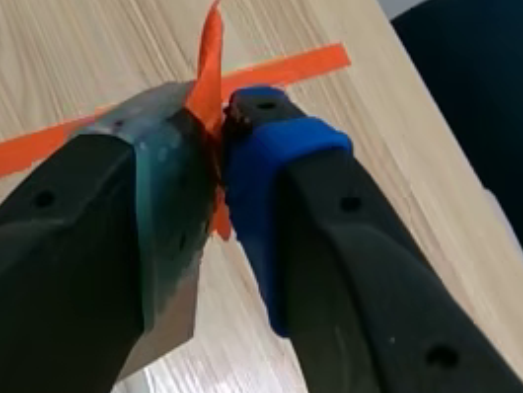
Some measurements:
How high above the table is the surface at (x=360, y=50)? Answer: about 0.0 cm
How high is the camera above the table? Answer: about 42.2 cm
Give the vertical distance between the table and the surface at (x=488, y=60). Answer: about 3.3 cm
